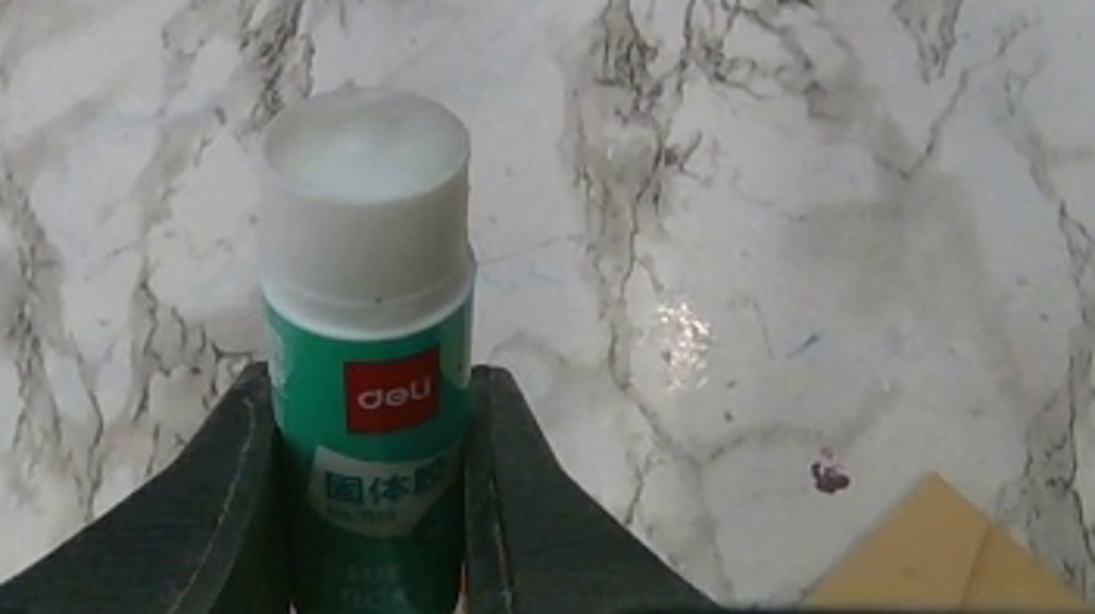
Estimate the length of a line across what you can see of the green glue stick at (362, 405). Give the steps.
True size ≈ 1.8 cm
Opposite edges: (276, 405), (469, 405)
Size in pixels = 469 − 276 = 193 px
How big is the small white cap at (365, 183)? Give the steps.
True size ≈ 2.0 cm
Opposite edges: (365, 91), (365, 335)
Size in pixels = 335 − 91 = 244 px
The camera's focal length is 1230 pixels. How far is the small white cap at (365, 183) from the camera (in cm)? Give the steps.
Depth = focal length × true size ÷ size in pixels = 1230 × 2.0 ÷ 244 = 10.1 cm
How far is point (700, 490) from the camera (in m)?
0.322
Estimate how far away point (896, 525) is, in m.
0.303
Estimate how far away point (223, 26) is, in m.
0.435
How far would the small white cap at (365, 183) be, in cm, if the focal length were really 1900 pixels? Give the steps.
Depth = focal length × true size ÷ size in pixels = 1900 × 2.0 ÷ 244 = 15.6 cm
